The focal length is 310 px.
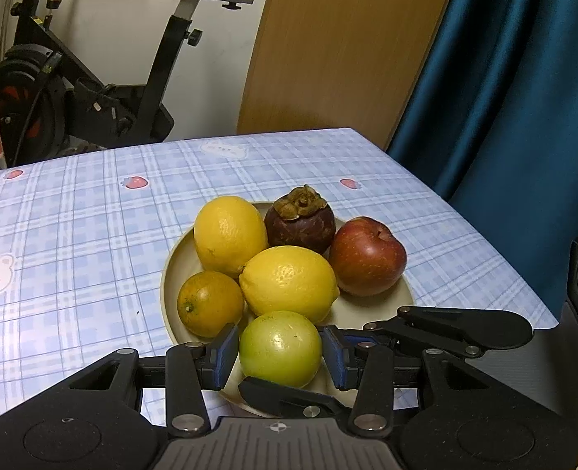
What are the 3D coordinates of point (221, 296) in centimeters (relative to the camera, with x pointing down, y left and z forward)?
(3.7, 4.1, 18.0)

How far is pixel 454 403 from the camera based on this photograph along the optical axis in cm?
5.8

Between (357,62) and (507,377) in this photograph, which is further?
(357,62)

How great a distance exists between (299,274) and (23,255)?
23.9 centimetres

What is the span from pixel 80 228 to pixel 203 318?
16.5cm

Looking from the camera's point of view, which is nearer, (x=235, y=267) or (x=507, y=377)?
(x=507, y=377)

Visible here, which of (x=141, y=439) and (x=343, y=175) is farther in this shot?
(x=343, y=175)

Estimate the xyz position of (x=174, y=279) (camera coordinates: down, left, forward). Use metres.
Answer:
(0.031, 0.081, 0.208)

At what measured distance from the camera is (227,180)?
0.346 meters

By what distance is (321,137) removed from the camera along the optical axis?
0.516 meters

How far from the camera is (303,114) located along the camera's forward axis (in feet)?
1.883

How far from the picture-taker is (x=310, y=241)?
0.238 m

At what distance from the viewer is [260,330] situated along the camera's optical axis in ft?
0.485

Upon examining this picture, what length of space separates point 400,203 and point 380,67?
28.9 cm

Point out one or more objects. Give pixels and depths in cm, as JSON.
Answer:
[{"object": "beige plate", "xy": [167, 293], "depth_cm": 19.2}, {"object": "exercise bike", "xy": [90, 102], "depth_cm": 62.1}, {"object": "mangosteen", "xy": [301, 222], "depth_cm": 23.6}, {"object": "blue curtain", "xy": [512, 102], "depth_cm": 37.0}, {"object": "round green fruit", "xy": [280, 347], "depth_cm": 14.1}, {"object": "blue checked tablecloth", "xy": [57, 235], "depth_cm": 22.5}]

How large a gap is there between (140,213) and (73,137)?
105.1cm

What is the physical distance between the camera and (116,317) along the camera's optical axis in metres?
0.191

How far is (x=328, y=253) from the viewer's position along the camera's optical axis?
9.75 inches
